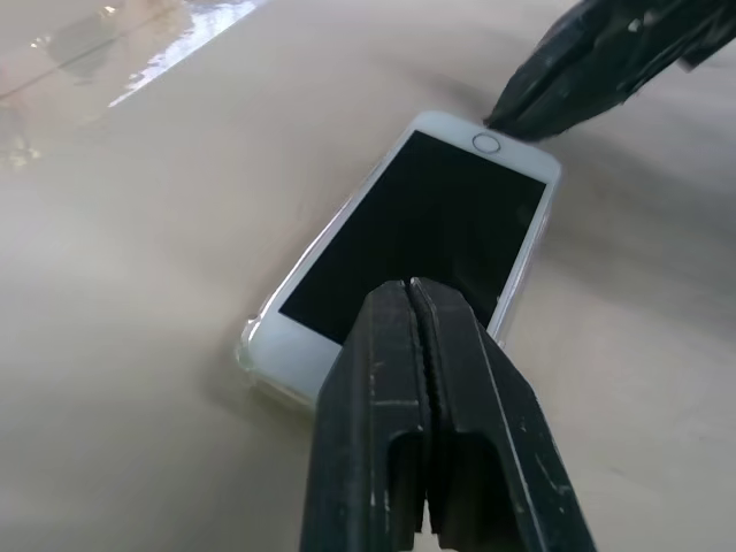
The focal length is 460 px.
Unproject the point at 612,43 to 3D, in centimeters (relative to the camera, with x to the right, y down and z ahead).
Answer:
(8.1, -7.8, 14.7)

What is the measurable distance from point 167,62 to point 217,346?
152 mm

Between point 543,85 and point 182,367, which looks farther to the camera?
point 543,85

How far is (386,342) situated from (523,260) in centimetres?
8.6

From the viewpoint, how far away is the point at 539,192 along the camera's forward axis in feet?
0.520

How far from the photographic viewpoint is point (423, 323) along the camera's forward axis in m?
0.072

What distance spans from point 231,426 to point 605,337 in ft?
0.360

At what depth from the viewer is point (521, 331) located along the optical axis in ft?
0.436

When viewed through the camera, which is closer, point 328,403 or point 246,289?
point 328,403

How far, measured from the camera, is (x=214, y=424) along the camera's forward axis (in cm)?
10.3

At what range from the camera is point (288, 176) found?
156 millimetres

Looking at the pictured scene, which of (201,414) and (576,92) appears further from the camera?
(576,92)

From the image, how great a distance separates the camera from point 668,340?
0.455 feet

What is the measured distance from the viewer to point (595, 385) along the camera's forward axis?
127 millimetres

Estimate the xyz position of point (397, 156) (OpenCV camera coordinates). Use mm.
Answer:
(10, -43, 161)

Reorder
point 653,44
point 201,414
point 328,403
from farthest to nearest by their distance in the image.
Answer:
point 653,44, point 201,414, point 328,403

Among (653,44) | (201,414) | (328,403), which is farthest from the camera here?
(653,44)

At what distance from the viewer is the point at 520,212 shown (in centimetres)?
15.1

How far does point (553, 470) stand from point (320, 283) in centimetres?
8.1

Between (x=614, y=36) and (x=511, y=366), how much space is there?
13.6 cm

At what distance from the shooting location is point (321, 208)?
0.148m

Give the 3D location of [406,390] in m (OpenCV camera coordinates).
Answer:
(0.005, 0.015, 0.062)
